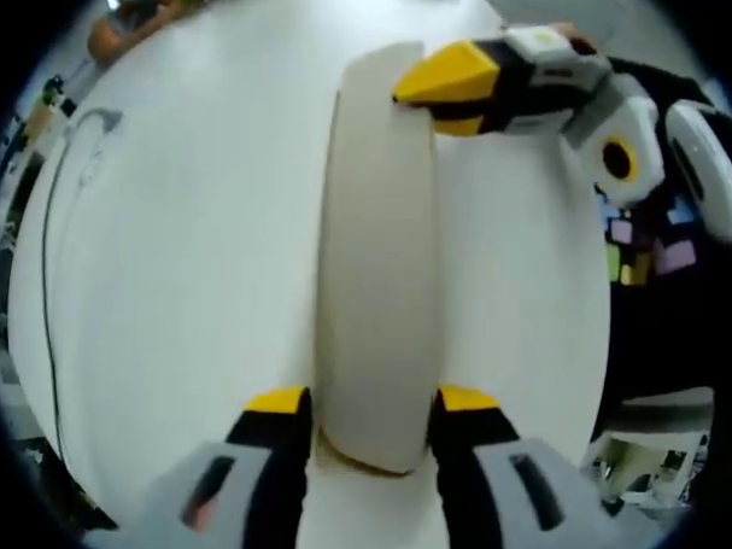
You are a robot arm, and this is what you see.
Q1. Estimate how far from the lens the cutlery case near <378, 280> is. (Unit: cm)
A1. about 9.2 cm

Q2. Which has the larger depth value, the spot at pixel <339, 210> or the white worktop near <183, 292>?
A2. the white worktop near <183, 292>

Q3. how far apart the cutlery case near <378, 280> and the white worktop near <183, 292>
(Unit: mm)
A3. about 120 mm

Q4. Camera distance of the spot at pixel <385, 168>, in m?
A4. about 0.106 m

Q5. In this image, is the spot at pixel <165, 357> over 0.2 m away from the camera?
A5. no

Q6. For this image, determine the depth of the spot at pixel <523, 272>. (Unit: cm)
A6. about 14.0 cm

